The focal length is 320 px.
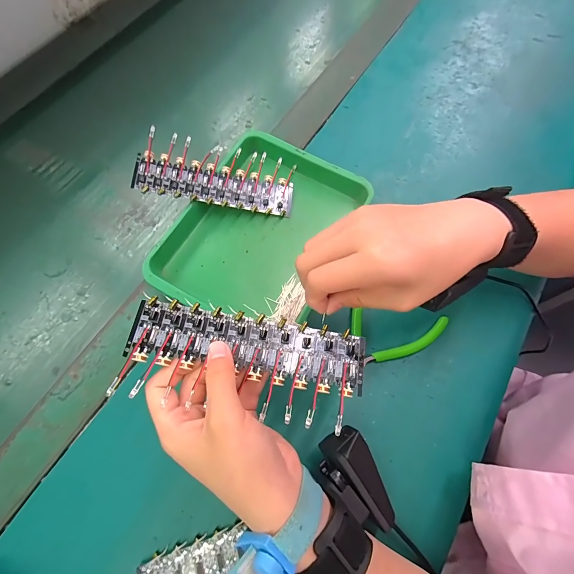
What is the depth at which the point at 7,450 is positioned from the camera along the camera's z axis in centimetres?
27.2

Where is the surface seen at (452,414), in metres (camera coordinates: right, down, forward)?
(0.149, 0.115, 0.292)

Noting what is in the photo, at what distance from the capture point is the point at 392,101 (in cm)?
43.0

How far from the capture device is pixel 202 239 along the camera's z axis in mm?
346

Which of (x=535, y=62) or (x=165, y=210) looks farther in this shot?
(x=535, y=62)

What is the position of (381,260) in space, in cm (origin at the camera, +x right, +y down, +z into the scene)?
(5.5, -1.5, 18.6)

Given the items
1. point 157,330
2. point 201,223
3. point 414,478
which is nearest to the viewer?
point 157,330

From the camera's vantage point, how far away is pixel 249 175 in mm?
357

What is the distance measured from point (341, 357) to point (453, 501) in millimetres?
167

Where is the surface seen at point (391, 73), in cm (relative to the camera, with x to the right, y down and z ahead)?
(14.2, -29.0, 44.1)

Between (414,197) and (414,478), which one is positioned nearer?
(414,478)

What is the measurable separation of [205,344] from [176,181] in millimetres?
193

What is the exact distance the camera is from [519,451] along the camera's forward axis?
241 mm

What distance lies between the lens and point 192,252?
0.340 metres

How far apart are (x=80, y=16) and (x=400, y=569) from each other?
0.815 meters

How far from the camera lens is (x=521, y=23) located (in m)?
0.487

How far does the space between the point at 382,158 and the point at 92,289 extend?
361mm

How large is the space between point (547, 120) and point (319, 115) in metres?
0.307

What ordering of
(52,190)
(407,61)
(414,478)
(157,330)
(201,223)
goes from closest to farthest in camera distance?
(157,330)
(414,478)
(201,223)
(52,190)
(407,61)

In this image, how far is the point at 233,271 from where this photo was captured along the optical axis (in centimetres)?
33.5

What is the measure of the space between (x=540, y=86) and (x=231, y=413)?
579mm

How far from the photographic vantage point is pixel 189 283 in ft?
1.077
